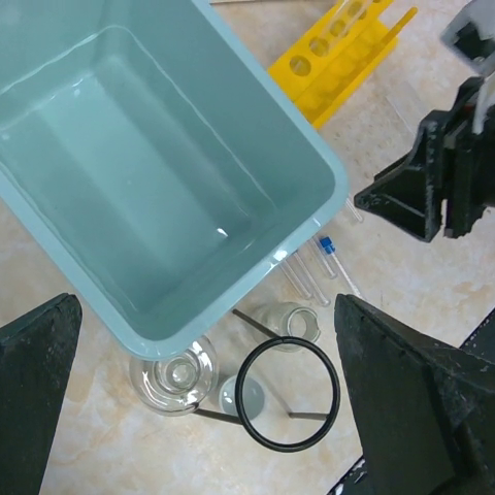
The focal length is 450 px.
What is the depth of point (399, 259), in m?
0.51
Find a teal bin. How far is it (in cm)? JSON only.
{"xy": [166, 174], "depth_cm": 46.4}
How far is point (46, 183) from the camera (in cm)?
43.6
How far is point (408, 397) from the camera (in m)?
0.09
